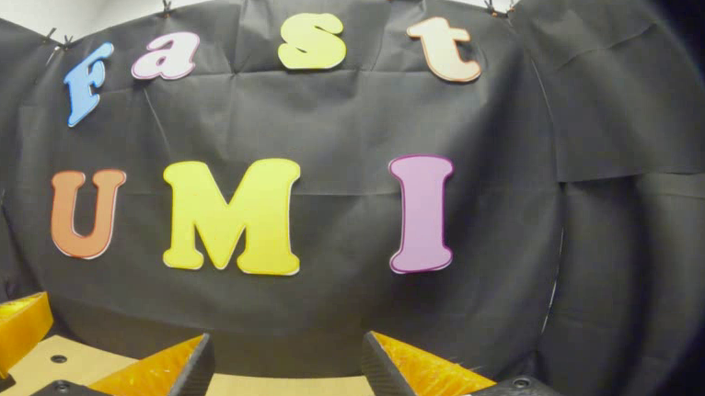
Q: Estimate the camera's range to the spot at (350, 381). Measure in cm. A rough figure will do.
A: 64
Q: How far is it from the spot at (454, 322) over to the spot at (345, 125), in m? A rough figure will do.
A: 0.64
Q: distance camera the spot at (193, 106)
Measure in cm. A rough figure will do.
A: 68
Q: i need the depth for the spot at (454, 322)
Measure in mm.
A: 683
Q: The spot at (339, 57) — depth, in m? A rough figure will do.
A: 0.79
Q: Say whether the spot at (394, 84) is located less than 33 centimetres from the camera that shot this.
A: No
